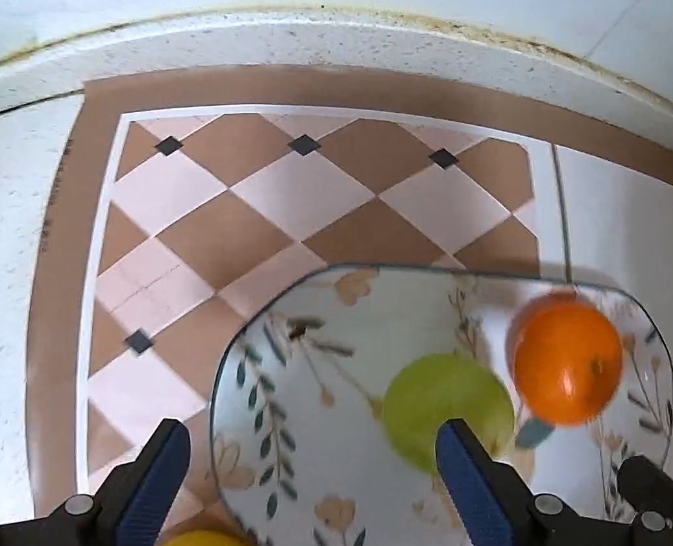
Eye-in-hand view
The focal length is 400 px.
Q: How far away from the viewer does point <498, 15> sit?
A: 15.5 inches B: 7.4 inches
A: B
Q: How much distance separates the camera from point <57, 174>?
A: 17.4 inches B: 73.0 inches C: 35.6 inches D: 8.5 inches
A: D
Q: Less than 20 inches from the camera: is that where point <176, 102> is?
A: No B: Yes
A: B
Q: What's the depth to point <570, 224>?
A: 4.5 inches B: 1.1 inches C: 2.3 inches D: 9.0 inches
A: D
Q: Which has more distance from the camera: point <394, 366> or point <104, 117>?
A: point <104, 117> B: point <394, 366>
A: A
